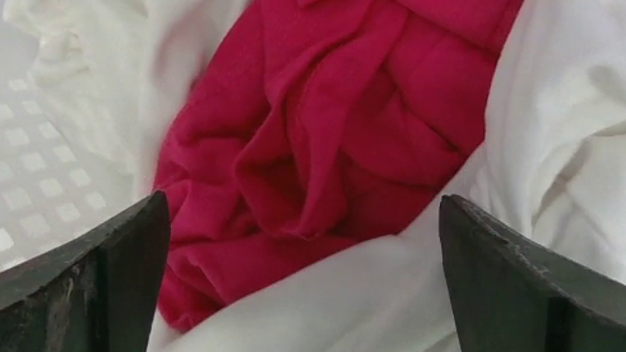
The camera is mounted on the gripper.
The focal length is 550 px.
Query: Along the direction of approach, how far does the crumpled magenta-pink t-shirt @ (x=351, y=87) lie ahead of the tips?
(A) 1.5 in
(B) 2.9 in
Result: (A)
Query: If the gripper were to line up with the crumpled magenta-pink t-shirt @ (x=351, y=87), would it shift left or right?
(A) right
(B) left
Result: (A)
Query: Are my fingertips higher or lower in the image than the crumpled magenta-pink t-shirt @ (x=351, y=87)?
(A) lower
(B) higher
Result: (A)
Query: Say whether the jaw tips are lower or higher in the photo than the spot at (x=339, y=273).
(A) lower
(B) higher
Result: (B)
